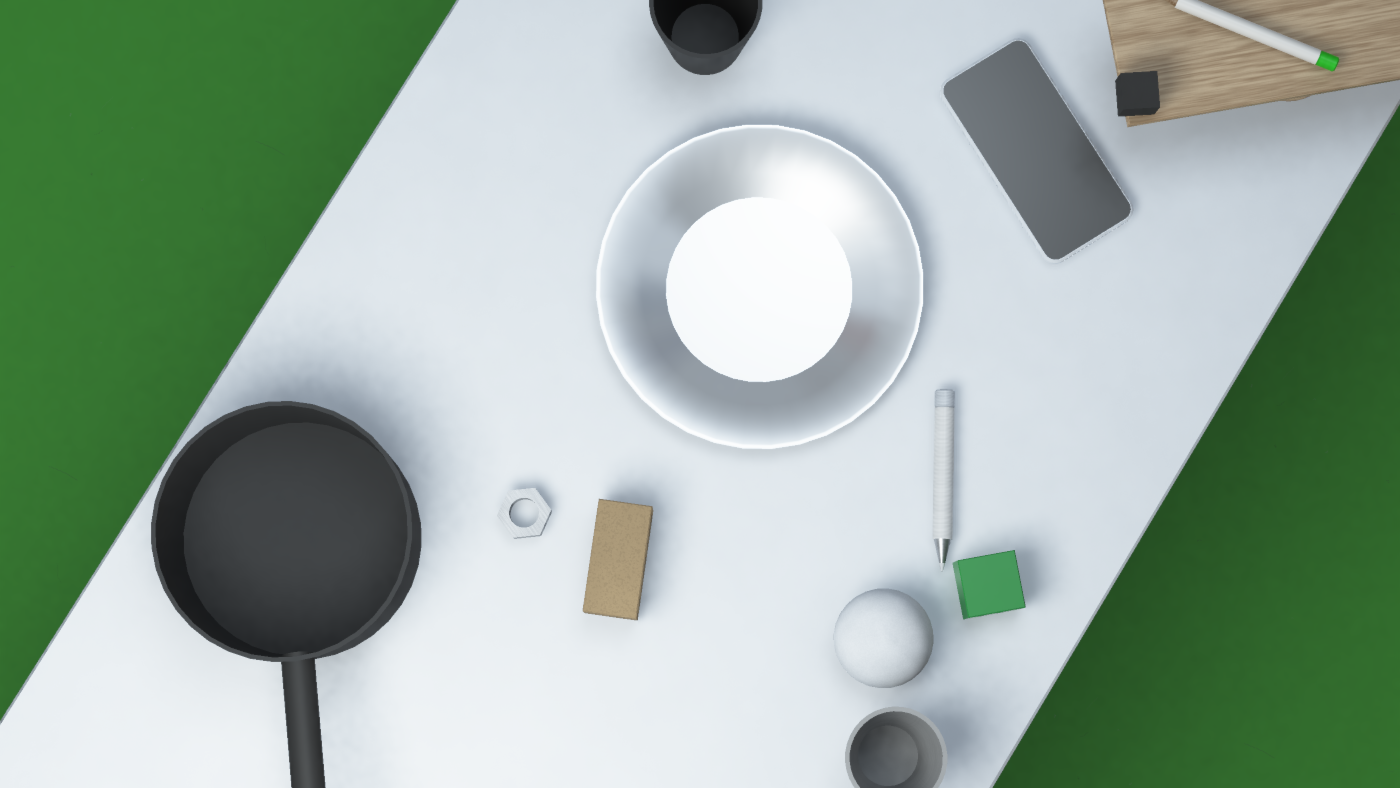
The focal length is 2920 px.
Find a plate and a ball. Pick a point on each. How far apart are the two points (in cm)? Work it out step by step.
Plate: pixel (759, 286), depth ≈ 200.6 cm
Ball: pixel (883, 638), depth ≈ 191.9 cm
Offset across the image ≈ 24.8 cm
Depth offset = 200.6 − 191.9 = 8.7 cm
Straight-line distance = √(offset across the image² + depth offset²) = √(24.8² + 8.7²) = 26.3 cm
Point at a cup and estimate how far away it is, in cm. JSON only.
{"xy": [896, 751], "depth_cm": 197.3}
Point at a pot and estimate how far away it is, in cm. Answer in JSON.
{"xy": [286, 547], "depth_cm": 198.7}
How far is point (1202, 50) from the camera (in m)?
1.923
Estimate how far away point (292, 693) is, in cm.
188.3
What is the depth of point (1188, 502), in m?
2.683
